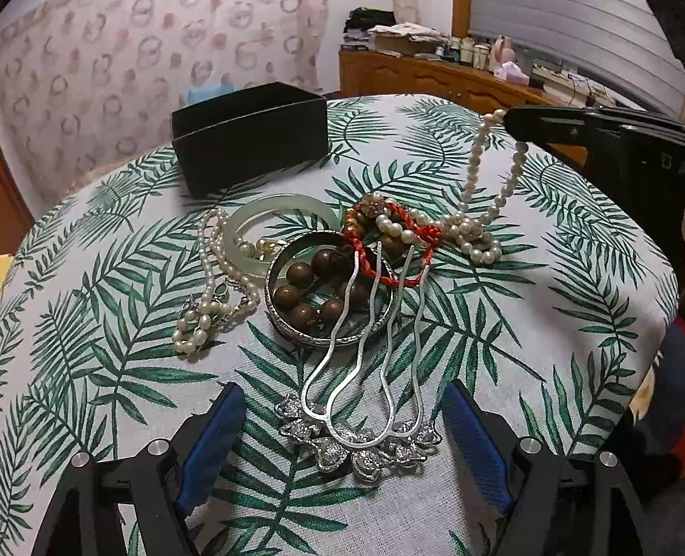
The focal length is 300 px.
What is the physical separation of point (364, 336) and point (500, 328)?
0.237ft

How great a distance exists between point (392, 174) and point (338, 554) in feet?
0.817

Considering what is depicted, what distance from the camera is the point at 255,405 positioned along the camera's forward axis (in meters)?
0.114

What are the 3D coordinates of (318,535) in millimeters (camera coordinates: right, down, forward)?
(-9, 91, 78)

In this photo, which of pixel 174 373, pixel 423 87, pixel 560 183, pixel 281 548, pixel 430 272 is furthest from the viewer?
pixel 423 87

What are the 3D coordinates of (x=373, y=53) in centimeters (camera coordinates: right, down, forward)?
(19.9, -148.3, 157.2)

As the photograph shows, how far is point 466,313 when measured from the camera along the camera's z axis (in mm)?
144

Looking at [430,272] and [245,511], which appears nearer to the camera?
[245,511]

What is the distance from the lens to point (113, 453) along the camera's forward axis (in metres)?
0.093

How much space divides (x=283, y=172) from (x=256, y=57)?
2.038 metres

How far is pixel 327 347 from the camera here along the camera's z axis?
0.408ft

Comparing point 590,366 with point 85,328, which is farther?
point 85,328

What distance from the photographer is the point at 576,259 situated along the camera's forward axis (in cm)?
17.2

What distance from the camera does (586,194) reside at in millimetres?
244

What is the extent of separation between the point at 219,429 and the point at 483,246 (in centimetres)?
17.2

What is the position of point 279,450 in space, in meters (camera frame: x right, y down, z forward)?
(-0.025, 0.066, 0.102)

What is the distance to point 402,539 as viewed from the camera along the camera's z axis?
76mm

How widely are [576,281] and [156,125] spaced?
7.318 ft

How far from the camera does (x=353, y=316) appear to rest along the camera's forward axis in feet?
0.466

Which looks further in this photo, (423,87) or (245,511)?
(423,87)

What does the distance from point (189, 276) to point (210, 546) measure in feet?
0.476

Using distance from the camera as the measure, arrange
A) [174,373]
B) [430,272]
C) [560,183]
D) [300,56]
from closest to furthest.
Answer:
[174,373] → [430,272] → [560,183] → [300,56]

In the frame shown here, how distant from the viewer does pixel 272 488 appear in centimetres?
9.1
